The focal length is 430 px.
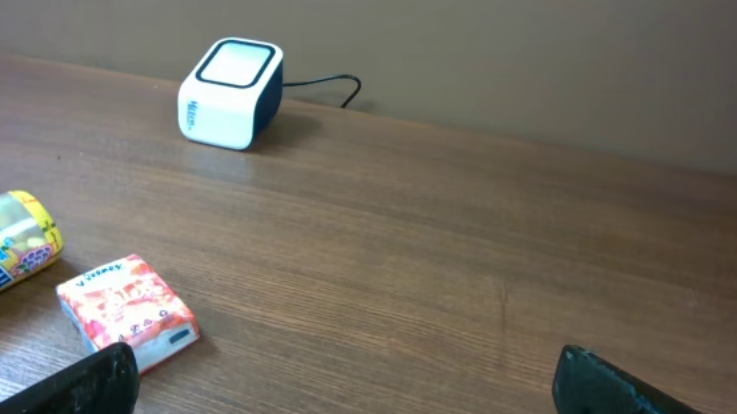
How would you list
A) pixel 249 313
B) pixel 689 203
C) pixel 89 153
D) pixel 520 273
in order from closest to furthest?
pixel 249 313, pixel 520 273, pixel 89 153, pixel 689 203

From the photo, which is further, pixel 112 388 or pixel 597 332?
pixel 597 332

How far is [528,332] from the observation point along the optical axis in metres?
0.310

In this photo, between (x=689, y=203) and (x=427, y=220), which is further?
(x=689, y=203)

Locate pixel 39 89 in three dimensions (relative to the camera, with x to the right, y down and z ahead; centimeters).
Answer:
(-43.9, -15.6, 54.9)

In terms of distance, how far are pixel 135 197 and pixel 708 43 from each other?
62.8cm

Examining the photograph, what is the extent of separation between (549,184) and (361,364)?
1.080 feet

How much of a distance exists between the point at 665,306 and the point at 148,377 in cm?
37.7

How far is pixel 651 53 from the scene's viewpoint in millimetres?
515

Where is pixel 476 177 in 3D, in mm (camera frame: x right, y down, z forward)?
(119, -32, 486)

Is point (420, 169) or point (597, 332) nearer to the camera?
point (597, 332)

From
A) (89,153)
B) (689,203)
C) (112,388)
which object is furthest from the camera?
(689,203)

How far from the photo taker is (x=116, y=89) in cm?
57.3

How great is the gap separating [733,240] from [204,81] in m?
0.563

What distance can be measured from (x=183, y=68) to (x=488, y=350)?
573 millimetres

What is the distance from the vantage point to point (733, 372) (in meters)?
0.303

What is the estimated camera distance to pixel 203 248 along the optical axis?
13.27 inches

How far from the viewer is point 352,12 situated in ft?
1.787

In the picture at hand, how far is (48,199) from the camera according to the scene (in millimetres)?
363

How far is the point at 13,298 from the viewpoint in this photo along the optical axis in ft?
0.897

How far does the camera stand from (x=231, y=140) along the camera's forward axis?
0.465 m

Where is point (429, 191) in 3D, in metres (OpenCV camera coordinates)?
(0.062, -0.016, 0.450)

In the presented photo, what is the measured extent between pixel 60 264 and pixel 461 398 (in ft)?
0.964
